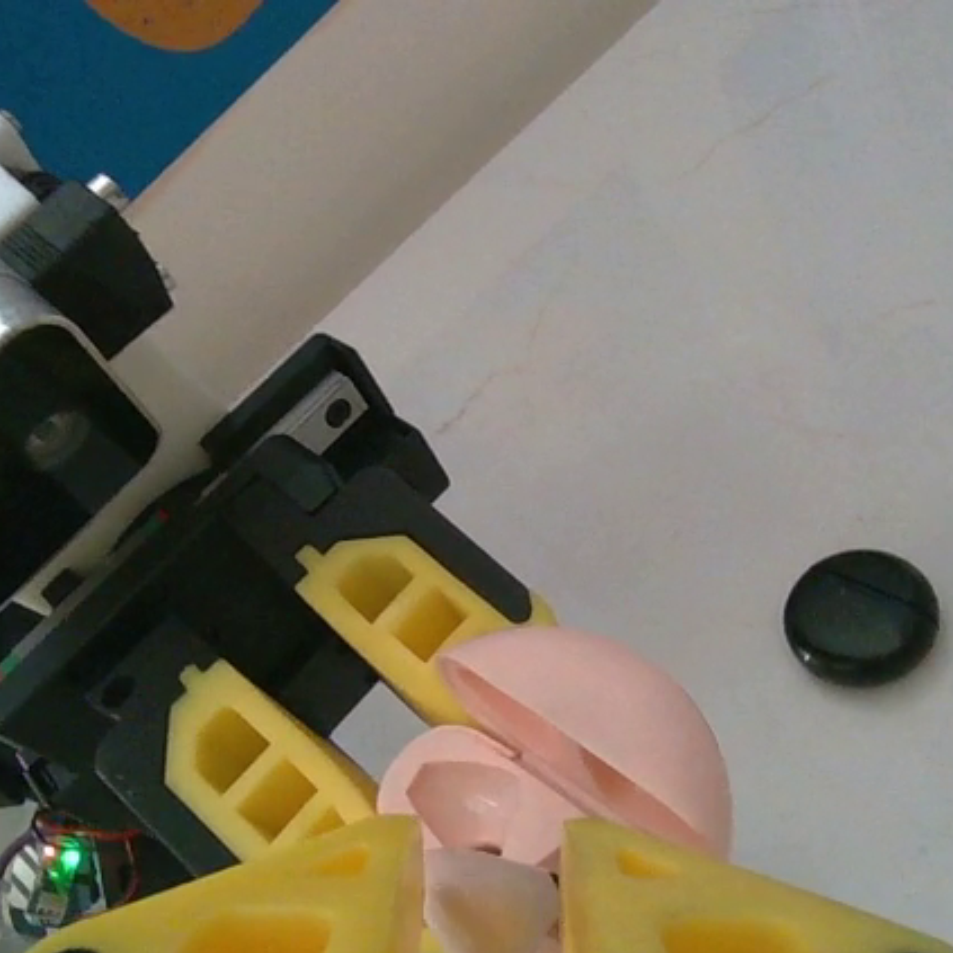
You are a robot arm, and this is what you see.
- the round black case depth from viewpoint: 29 cm
- the round black case width estimate: 5 cm
